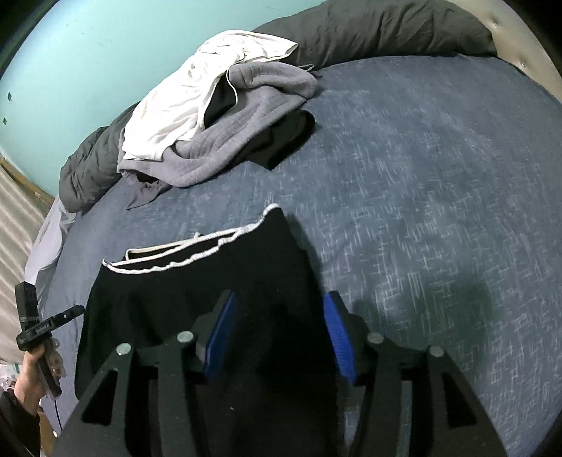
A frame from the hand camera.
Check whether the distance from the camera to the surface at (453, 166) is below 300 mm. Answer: Yes.
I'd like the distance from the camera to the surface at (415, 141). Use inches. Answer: 8 in.
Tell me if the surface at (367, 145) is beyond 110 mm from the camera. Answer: Yes.
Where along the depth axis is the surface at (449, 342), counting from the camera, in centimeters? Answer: 11 cm.
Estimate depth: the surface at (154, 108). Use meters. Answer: 0.39 m.
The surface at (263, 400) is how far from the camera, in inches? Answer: 5 in.
